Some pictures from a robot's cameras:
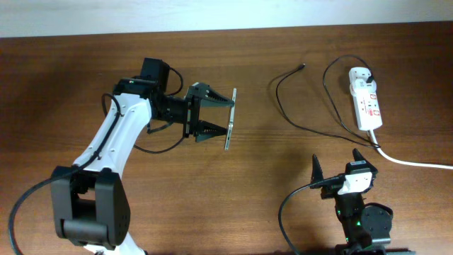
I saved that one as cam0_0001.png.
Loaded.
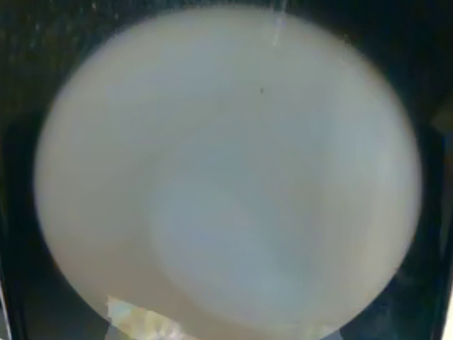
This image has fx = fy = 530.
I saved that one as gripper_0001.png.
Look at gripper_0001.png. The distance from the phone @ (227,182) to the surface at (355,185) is 1.9cm.
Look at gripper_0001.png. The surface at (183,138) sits 7.4cm from the camera.
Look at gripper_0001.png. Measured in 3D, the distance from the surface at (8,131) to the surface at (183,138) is 2.4cm.
